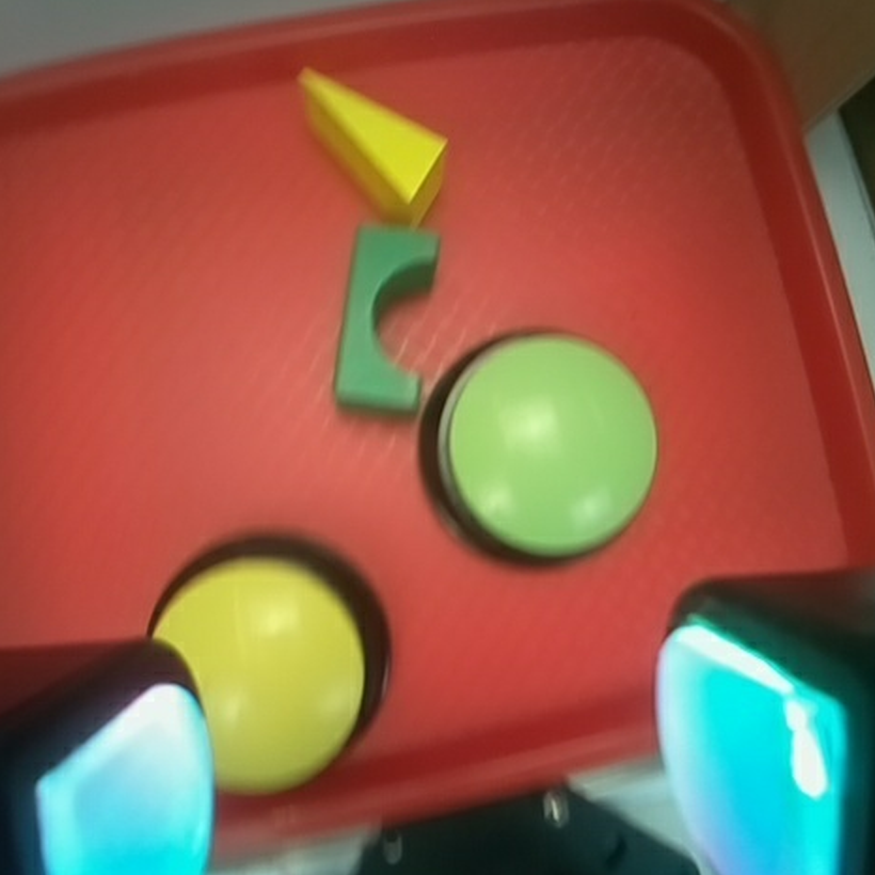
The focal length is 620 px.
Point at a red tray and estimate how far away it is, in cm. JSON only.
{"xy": [113, 238], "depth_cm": 23.8}
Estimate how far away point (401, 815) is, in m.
0.214
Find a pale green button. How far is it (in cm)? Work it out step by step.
Location: (548, 422)
Endpoints: (471, 365), (627, 521)
Span in pixels = √((627 - 471)² + (521 - 365)²) = 221 px
True span ≈ 7.4 cm
Distance from the camera = focal length × true span / span in pixels = 620 × 7.4 / 221 = 20.8 cm
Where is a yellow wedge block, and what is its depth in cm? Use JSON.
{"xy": [388, 153], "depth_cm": 21.1}
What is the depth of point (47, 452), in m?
0.230
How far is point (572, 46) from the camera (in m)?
0.259
